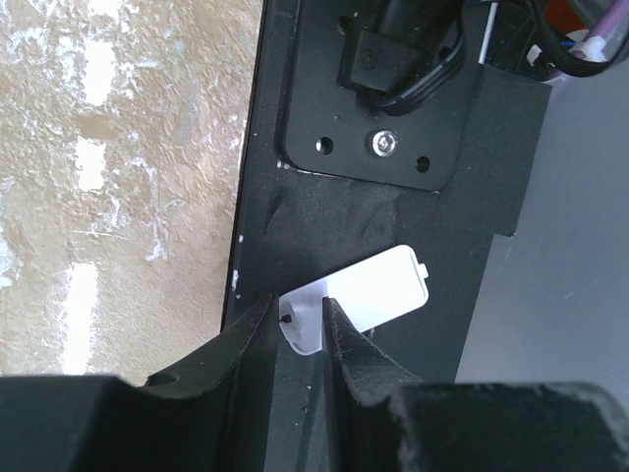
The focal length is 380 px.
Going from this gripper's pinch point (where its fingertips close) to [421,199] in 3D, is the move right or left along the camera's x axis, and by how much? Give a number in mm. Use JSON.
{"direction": "right", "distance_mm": 50}

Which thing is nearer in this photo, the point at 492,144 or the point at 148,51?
the point at 148,51

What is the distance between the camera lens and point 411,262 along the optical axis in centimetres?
15.9

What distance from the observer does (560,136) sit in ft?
0.57

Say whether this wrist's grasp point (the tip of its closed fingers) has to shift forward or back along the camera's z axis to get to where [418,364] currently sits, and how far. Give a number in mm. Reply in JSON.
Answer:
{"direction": "forward", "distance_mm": 29}

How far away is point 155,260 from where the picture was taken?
0.465 ft

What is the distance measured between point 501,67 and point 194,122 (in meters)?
0.12

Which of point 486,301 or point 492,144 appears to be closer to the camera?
point 492,144

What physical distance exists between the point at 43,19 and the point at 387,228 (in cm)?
13.6

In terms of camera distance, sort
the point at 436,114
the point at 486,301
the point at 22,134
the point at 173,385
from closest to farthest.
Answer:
the point at 173,385 → the point at 22,134 → the point at 436,114 → the point at 486,301

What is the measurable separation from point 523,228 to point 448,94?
7.5 cm

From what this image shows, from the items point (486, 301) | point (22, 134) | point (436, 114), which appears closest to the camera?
point (22, 134)

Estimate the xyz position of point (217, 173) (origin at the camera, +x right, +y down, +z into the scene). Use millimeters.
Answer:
(-38, -24, 141)

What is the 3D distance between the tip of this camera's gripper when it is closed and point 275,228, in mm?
30

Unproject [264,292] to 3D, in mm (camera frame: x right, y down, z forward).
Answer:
(-22, 21, 153)

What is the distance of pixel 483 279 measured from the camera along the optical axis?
0.584 ft

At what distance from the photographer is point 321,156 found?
14.0 centimetres

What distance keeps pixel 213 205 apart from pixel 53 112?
5.8 cm

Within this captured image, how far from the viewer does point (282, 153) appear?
142mm

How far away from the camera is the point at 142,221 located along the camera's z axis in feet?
0.45

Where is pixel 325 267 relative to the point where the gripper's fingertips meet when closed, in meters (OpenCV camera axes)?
(0.010, -0.013, 0.009)

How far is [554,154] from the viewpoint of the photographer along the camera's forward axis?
17.5cm

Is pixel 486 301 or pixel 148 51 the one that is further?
pixel 486 301

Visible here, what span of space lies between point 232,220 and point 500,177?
11.6 centimetres

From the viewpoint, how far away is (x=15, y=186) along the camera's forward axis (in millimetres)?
124

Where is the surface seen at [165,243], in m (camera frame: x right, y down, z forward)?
(-0.057, 0.002, 0.142)

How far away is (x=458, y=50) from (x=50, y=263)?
160mm
